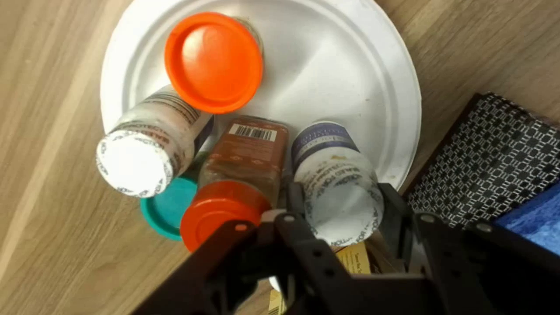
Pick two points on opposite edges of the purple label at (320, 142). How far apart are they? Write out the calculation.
Real size ≈ 3.9 cm
Endpoints: (291, 152), (348, 134)
Size in pixels = √((348 - 291)² + (152 - 134)²) = 60 px
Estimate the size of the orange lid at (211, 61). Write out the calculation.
Real size ≈ 5.1 cm
Endpoints: (167, 39), (258, 85)
Size in pixels = √((258 - 167)² + (85 - 39)²) = 102 px
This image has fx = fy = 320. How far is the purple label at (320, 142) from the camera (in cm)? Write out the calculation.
Depth = focal length × real size / size in pixels = 320 × 3.9 / 60 = 20.8 cm
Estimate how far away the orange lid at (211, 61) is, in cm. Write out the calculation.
Depth = focal length × real size / size in pixels = 320 × 5.1 / 102 = 16.0 cm
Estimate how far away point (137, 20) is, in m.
0.191
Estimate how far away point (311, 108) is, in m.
0.230
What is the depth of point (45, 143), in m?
0.265
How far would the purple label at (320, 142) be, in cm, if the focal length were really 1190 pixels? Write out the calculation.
Depth = focal length × real size / size in pixels = 1190 × 3.9 / 60 = 77.3 cm
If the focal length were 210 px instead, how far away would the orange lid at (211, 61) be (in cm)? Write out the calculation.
Depth = focal length × real size / size in pixels = 210 × 5.1 / 102 = 10.5 cm
